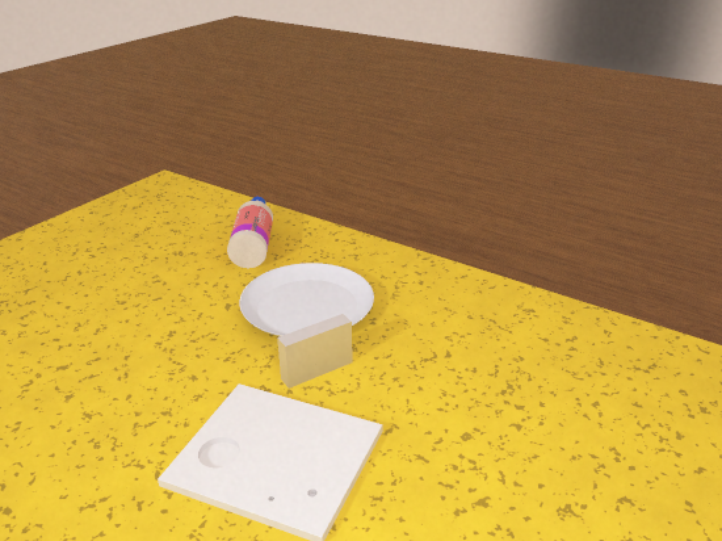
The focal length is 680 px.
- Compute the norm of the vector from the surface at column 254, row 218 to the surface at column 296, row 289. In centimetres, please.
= 16.8
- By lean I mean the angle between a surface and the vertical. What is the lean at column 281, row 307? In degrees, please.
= 90
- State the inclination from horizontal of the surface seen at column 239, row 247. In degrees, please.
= 90
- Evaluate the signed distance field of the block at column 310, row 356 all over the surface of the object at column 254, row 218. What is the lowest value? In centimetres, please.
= 27.6
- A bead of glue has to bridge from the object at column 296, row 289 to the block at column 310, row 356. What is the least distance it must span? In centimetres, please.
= 2.8
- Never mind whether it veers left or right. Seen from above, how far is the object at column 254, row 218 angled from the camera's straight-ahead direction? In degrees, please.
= 1
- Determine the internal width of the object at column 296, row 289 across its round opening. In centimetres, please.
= 20.6
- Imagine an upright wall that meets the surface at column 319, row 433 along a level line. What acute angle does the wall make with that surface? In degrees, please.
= 90
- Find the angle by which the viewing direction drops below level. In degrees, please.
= 31
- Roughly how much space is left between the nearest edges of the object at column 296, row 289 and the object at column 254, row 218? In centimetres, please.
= 4.1
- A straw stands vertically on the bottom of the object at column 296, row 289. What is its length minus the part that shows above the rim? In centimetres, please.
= 1.7
